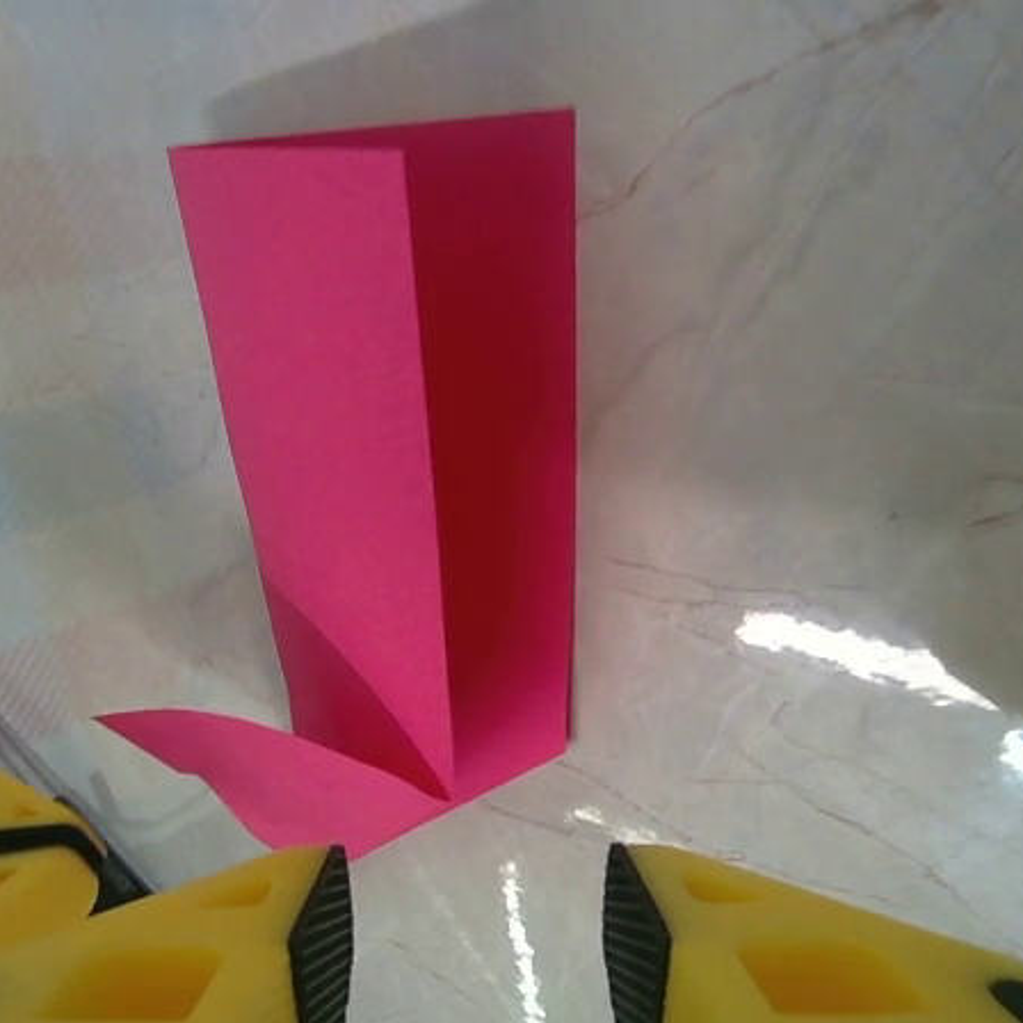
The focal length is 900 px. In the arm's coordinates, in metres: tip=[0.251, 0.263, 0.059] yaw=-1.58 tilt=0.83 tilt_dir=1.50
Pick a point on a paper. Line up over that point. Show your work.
Paper: at (384, 272)
Spot straight below the gripper: (742, 704)
Gap right in the picture ≈ -0.041 m
Gap up in the picture ≈ 0.057 m
Picture right, in the arm's axes = (cos(yaw), sin(yaw)) = (cos(-1.58), sin(-1.58)) = (-0.009, -1.000)
Picture up, in the arm's axes = (-sin(yaw), cos(yaw)) = (1.000, -0.009)
Move = gap right · picture right + gap up · picture up = -0.041 · (-0.009, -1.000) + 0.057 · (1.000, -0.009) = (0.057, 0.040) m
New position = tip + move = (0.251, 0.263) + (0.057, 0.040) = (0.308, 0.303) m
Length of the move = √(0.057² + 0.040²) = 0.070 m
Lined up before moving (within 0.02 m)? 0.070 ≥ 0.02, so no
